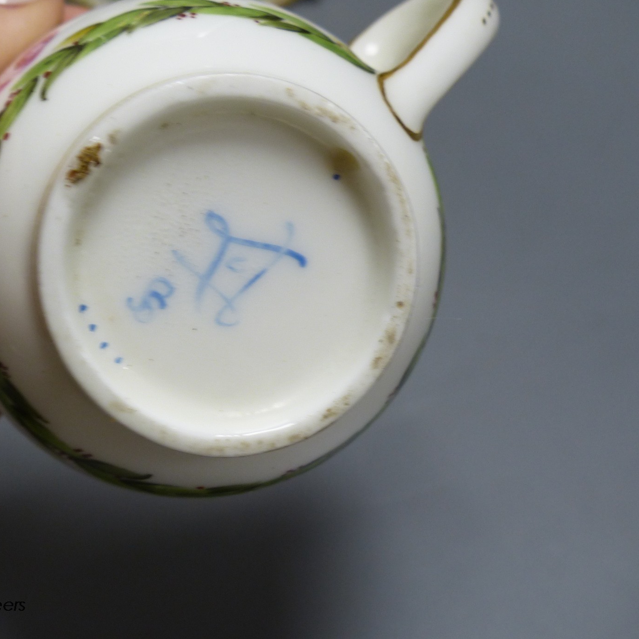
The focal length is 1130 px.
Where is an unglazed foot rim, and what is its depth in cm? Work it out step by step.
Position in the image: (225, 264)
Edge pixels: (216, 454), (236, 76)
Apparent span = √((236 − 216)² + (454 − 76)²) = 379 px
Actual span ≈ 4.7 cm
Depth = focal length × actual span ÷ apparent span = 1130 × 4.7 ÷ 379 = 14.0 cm
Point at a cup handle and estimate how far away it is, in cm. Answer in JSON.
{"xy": [428, 46], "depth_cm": 14.9}
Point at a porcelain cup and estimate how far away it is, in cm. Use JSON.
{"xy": [204, 231], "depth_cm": 13.9}
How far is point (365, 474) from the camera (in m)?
0.213
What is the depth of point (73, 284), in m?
0.137
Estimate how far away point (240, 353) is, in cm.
14.2
